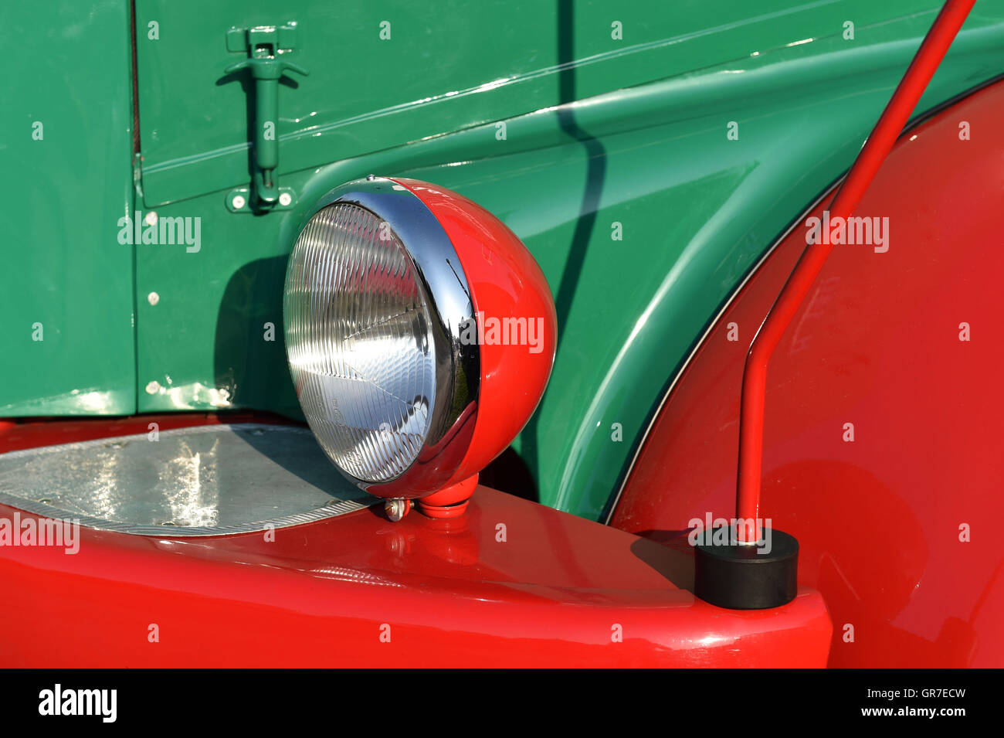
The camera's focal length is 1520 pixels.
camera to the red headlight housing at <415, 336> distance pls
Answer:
102.2 cm
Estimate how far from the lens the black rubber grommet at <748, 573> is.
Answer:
99.8 cm
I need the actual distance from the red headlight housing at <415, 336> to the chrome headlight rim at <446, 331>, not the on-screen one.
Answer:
2.3 cm
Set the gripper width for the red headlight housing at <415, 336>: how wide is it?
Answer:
23.5 cm
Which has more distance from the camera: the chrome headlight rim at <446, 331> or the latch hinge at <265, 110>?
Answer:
the latch hinge
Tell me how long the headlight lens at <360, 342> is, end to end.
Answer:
19.8 cm
